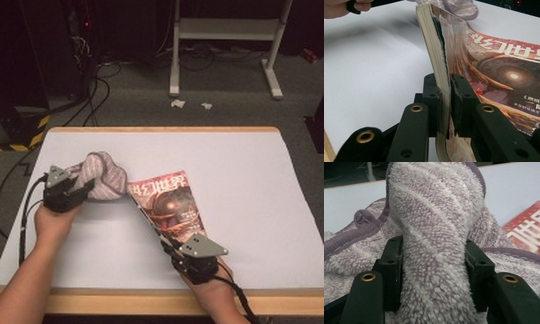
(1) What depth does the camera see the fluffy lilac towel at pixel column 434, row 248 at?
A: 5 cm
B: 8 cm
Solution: B
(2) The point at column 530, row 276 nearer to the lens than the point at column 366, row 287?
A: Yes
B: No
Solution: B
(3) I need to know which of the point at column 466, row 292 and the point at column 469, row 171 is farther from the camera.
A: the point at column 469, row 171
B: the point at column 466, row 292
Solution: A
